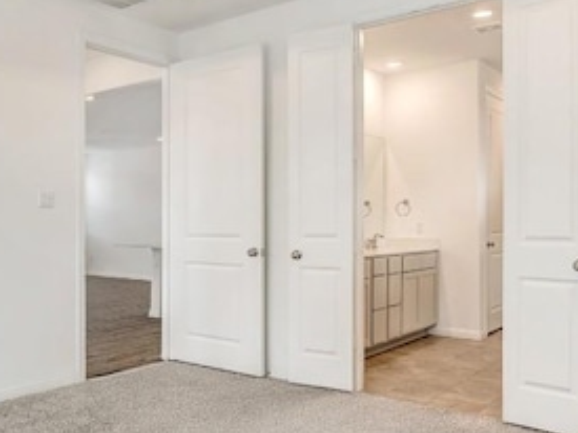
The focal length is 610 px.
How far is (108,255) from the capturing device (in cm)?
1195

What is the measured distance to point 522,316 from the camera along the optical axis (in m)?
3.52

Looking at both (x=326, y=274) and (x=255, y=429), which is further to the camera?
(x=326, y=274)

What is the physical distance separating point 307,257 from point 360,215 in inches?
17.4

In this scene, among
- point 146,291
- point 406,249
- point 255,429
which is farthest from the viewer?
point 146,291

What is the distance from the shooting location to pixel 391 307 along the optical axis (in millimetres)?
5489

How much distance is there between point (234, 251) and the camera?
4.47m

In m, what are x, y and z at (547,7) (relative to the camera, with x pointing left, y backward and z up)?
(-1.28, -3.50, 1.07)

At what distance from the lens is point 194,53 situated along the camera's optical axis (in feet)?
15.9

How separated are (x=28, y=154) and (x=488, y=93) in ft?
15.3

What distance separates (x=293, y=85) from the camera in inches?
169

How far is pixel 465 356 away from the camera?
214 inches

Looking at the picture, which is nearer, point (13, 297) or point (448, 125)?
point (13, 297)

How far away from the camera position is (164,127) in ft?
15.9

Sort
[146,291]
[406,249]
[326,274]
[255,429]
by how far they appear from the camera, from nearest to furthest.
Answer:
[255,429]
[326,274]
[406,249]
[146,291]

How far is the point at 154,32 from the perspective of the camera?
4.69 m

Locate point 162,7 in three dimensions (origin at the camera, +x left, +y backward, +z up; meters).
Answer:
(0.92, -4.30, 1.49)

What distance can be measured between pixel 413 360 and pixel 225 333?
1649mm

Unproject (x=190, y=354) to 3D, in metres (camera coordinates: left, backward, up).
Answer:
(0.78, -4.62, -1.06)

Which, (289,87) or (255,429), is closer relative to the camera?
(255,429)

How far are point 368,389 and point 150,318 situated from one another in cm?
335

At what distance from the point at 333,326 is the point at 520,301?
112 centimetres

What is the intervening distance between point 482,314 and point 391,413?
2.92 metres
